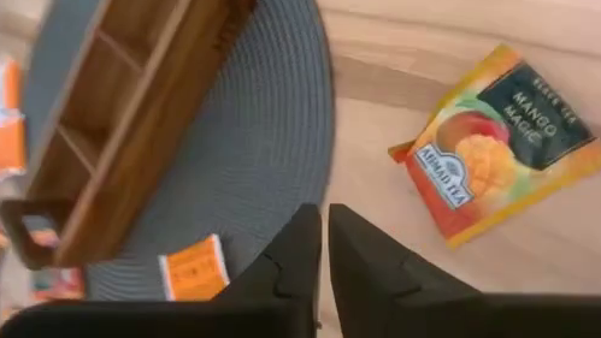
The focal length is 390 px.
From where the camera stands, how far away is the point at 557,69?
0.173m

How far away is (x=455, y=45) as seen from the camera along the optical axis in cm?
19.4

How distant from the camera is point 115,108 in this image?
0.303m

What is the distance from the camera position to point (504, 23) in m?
0.183

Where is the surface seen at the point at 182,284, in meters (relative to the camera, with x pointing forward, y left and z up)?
(0.270, 0.082, -0.080)

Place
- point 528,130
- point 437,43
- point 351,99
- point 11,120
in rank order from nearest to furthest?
point 528,130
point 437,43
point 351,99
point 11,120

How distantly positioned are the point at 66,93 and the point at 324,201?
201 millimetres

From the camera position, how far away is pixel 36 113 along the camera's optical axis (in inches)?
15.17

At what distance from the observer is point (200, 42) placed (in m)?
0.240

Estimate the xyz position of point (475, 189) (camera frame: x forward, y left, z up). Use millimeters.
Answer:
(186, -82, -10)

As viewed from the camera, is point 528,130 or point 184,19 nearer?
point 528,130

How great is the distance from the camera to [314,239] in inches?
3.25

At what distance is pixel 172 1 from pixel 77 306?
0.935 ft

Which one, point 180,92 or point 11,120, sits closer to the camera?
point 180,92

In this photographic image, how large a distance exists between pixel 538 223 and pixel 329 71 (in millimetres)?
129

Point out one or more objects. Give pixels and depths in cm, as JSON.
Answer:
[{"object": "single orange mango sachet", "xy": [499, 142], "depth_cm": 18.0}]

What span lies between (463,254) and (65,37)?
38.9cm

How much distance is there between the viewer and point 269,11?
24.7 centimetres
